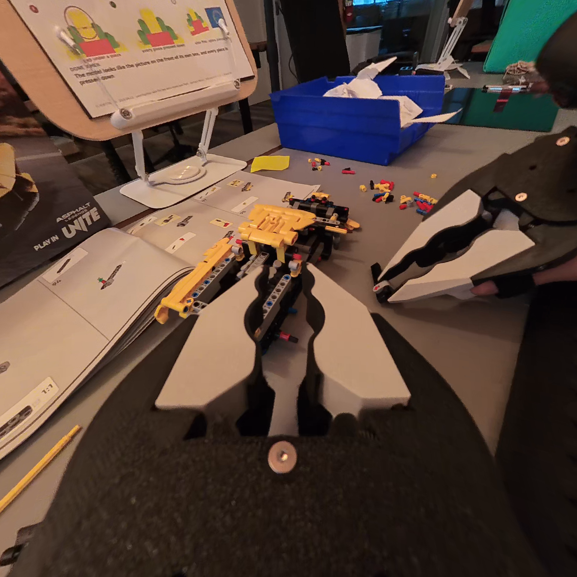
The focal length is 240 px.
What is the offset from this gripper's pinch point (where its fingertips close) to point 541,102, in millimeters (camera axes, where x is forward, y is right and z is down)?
(483, 664, -473)

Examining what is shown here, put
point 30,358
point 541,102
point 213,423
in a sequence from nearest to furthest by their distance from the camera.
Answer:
point 213,423 → point 30,358 → point 541,102

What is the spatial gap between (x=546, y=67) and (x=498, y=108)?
2.509 ft

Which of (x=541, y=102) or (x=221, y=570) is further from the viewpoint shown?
(x=541, y=102)

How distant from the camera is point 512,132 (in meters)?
0.51

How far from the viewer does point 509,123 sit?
542 mm

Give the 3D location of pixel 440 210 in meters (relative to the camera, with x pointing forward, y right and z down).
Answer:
(0.206, 0.129, -0.067)

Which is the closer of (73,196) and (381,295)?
(381,295)

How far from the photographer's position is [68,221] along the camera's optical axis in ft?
1.12

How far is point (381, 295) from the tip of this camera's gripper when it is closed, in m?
0.12

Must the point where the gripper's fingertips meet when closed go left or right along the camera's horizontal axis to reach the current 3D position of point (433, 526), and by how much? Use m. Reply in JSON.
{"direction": "right", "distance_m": 0.025}

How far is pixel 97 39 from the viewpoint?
29.7 centimetres

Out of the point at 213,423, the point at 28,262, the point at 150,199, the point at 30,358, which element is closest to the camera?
the point at 213,423

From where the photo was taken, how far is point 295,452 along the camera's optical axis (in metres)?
0.05

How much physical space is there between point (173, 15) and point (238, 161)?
22.4 centimetres

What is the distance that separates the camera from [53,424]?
18.7 cm

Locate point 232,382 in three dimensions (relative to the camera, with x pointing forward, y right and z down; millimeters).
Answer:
(68, -16, 26)

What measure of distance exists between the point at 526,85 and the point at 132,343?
1.23 metres

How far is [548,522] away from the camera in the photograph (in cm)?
11.5

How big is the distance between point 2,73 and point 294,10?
127.3 centimetres

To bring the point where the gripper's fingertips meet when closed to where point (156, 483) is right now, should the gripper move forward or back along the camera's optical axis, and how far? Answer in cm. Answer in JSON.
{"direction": "back", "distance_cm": 10.7}

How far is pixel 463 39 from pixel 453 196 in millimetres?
3691

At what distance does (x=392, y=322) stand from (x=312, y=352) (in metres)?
0.17

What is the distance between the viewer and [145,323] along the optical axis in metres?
0.23

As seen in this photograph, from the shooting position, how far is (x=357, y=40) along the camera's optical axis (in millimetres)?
3990

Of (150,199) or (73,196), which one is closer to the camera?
(73,196)

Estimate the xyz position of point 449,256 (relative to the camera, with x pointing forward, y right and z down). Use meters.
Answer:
(0.256, 0.170, -0.034)
